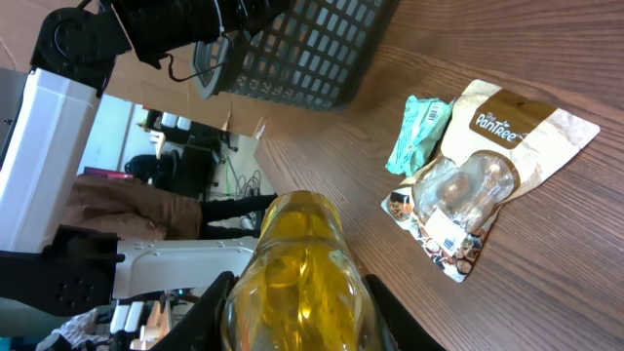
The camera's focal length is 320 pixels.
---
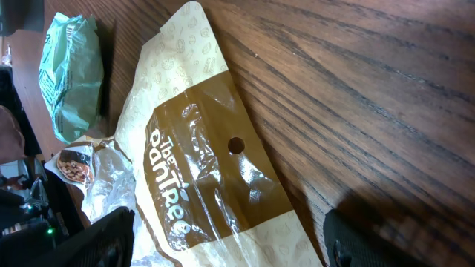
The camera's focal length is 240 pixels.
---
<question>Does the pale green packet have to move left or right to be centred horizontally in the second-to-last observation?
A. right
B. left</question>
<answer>B</answer>
